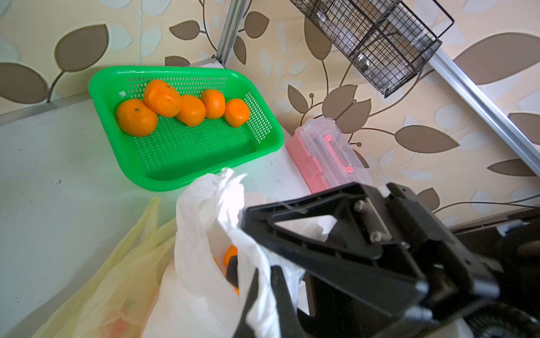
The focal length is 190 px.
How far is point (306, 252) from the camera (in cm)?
10.1
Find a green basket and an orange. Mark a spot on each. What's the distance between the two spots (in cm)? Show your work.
Green basket: at (162, 160), depth ≈ 42.4 cm
Orange: at (135, 116), depth ≈ 38.7 cm
Difference in the image plane ≈ 8.8 cm
Depth difference = 42.4 − 38.7 = 3.7 cm
Straight-line distance = √(difference in the image plane² + depth difference²) = √(8.8² + 3.7²) = 9.5 cm
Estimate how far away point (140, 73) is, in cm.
39.4
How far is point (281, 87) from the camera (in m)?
0.699
